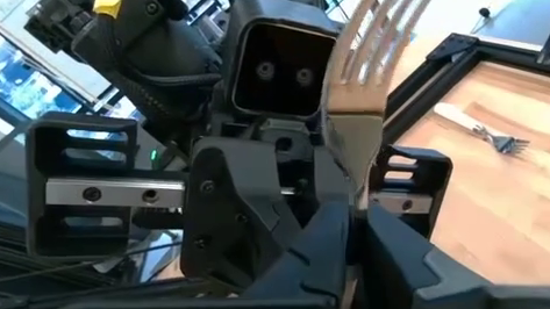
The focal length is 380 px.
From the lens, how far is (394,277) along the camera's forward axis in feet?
0.22

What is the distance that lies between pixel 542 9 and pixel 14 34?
3.26m

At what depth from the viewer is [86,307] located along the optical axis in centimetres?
3.7

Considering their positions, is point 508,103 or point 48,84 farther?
point 48,84

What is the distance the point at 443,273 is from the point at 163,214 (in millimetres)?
127

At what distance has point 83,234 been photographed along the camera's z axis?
6.35 inches

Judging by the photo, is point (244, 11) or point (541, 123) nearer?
point (244, 11)

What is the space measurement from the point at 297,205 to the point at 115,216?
0.250 feet

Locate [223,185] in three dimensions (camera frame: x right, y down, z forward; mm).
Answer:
(-19, 12, 146)

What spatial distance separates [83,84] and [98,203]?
313.1cm

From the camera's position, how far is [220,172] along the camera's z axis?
0.475 feet

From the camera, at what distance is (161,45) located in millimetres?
214

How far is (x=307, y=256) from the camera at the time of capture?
0.233ft

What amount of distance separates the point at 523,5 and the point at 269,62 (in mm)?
2358

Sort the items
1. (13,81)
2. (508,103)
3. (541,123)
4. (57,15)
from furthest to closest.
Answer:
(13,81) > (508,103) > (541,123) > (57,15)

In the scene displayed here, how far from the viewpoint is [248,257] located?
0.472ft

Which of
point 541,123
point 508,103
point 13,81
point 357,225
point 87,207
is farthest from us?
point 13,81

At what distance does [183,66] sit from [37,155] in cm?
9.5

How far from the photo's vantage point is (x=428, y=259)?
2.64 inches

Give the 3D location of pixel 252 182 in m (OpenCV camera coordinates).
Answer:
(-0.007, 0.010, 0.137)

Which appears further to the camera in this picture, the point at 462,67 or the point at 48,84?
the point at 48,84

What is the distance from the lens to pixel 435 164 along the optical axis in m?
0.19

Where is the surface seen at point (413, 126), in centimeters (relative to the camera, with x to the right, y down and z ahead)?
(20.5, -4.2, 53.9)
